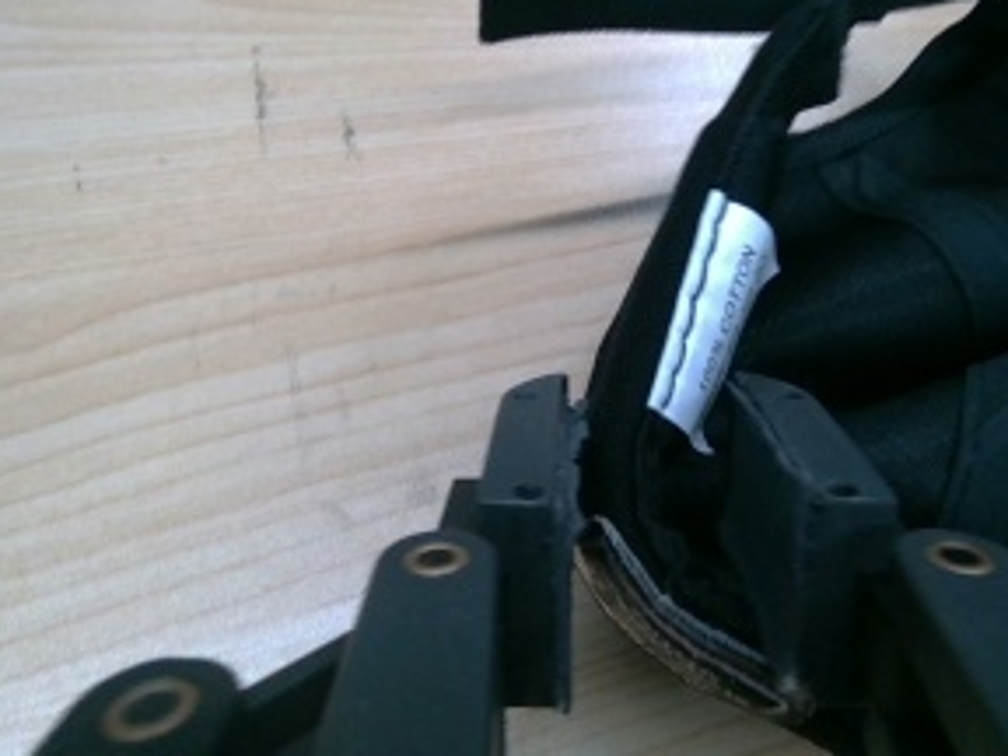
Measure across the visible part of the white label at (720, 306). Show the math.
True size ≈ 2.9 cm
Endpoints: (684, 433), (749, 208)
Size in the image = √((749 − 684)² + (433 − 208)²) = 234 px
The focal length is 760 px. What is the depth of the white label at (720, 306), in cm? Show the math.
Depth = focal length × true size / size in the image = 760 × 2.9 / 234 = 9.4 cm
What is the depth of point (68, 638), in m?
0.124
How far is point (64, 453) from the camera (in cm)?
14.0
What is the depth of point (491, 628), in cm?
6.2
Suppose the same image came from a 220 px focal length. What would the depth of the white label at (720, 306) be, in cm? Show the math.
Depth = focal length × true size / size in the image = 220 × 2.9 / 234 = 2.7 cm
